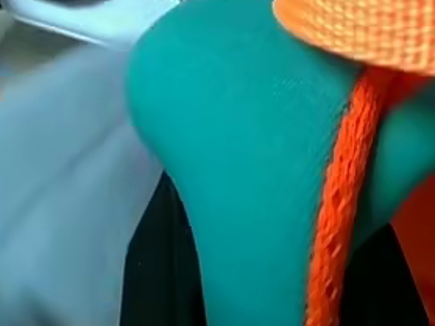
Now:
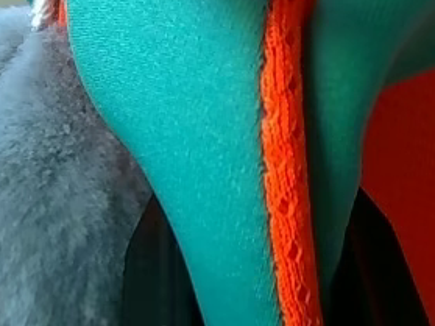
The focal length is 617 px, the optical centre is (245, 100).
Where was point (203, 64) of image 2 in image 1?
moved
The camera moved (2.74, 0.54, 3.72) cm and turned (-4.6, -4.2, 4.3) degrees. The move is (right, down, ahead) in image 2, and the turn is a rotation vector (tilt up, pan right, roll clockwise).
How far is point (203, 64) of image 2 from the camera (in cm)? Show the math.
Same point in image 1: it moved, so can't triangulate
Estimated depth ≈ 7.1 cm
